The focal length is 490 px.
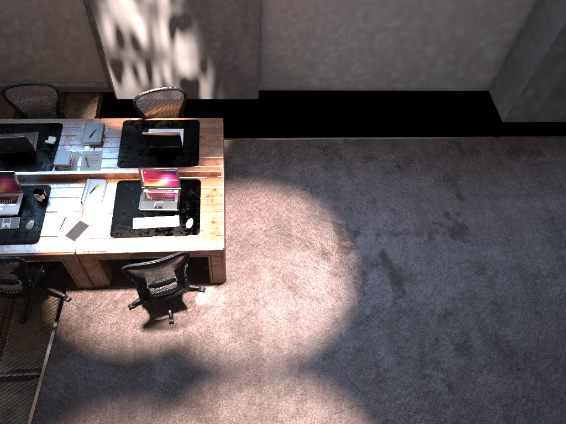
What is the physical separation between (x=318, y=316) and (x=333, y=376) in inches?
24.8

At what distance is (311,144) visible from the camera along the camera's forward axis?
6484 mm

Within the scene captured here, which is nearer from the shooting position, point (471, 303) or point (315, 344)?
point (315, 344)

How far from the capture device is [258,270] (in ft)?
17.7

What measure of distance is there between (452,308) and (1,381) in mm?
4543

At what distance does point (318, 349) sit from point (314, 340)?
0.33ft

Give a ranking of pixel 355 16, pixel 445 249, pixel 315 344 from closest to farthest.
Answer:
pixel 315 344 → pixel 445 249 → pixel 355 16

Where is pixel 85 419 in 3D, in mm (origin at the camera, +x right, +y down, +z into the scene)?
(-1779, 1878, 4424)

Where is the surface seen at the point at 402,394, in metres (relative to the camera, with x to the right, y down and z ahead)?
(1.15, 1.77, 4.75)

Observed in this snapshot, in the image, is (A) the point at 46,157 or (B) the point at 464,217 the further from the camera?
(B) the point at 464,217

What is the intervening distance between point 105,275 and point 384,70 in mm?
4595

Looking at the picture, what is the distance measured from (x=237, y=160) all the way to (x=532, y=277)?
12.3 feet

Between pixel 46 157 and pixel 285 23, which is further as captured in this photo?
pixel 285 23

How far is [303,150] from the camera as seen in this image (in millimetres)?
6418

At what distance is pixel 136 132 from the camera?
213 inches

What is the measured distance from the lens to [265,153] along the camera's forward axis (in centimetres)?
635

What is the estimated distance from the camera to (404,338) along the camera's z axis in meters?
5.06

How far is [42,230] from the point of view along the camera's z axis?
4.65 m

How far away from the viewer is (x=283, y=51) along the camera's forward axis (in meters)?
6.51

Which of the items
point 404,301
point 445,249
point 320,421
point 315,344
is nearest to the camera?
point 320,421

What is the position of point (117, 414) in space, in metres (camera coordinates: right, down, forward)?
(-1.51, 1.85, 4.47)

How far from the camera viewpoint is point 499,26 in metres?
6.42

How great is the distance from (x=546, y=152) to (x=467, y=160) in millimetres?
1191
